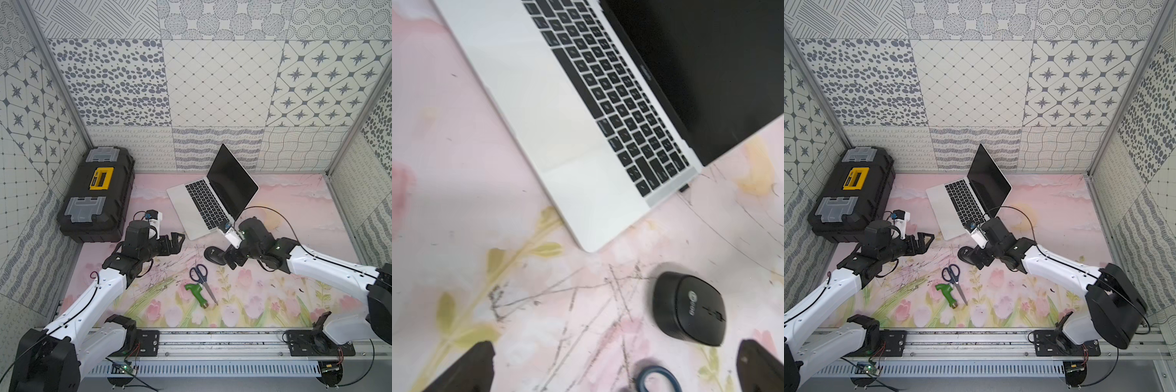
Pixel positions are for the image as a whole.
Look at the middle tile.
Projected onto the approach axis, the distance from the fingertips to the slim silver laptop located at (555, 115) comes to 22 centimetres.
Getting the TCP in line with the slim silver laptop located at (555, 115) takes 6 centimetres to the left and 5 centimetres up.
